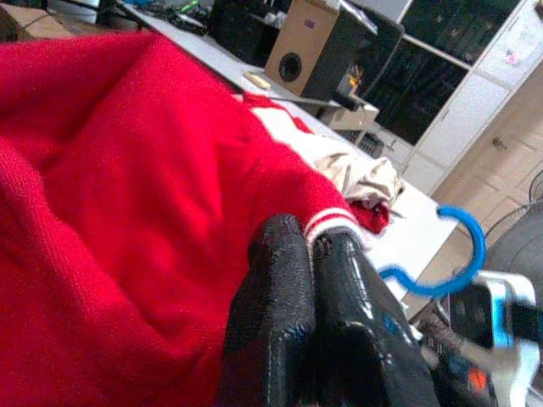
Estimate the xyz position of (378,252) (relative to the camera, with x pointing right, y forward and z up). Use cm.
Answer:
(19.4, 62.8, -8.3)

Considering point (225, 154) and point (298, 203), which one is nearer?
point (298, 203)

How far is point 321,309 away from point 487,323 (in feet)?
0.677

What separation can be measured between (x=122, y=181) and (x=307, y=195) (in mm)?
75

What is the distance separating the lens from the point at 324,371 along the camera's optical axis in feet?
0.200

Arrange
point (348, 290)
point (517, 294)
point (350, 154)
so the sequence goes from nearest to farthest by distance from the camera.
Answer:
point (348, 290), point (517, 294), point (350, 154)

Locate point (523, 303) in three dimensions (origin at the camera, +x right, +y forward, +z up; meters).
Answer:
(0.156, 0.211, -0.059)

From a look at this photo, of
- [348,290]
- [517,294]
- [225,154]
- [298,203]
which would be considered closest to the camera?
[348,290]

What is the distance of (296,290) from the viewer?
0.063 meters

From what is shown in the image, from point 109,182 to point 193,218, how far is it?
0.116 ft

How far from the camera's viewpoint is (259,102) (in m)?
0.917

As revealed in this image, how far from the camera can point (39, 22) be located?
3.757 ft

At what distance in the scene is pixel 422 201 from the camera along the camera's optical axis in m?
0.929

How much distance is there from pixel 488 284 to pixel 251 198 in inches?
7.24

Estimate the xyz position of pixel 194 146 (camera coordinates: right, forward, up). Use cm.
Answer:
(-3.2, 13.9, 2.5)

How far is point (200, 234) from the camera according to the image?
0.412 ft

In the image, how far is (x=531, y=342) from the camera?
202mm

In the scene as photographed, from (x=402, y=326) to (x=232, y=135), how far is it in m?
0.108

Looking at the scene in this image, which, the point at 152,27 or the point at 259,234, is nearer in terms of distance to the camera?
the point at 259,234

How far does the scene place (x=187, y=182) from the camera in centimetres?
13.3

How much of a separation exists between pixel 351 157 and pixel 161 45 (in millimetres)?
589

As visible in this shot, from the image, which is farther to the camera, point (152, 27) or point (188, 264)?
point (152, 27)

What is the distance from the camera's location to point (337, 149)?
2.290 feet
